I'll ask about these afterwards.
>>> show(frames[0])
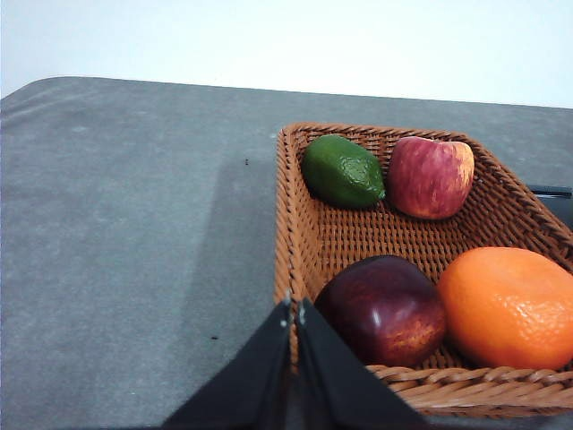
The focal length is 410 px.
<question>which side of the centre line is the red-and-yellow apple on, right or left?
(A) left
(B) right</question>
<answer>(B)</answer>
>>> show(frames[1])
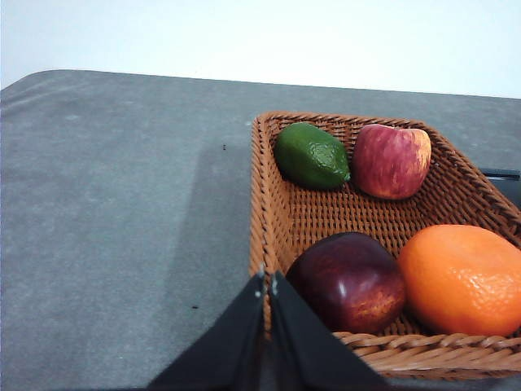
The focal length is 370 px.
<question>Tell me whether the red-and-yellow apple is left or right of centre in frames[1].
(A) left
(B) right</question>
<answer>(B)</answer>
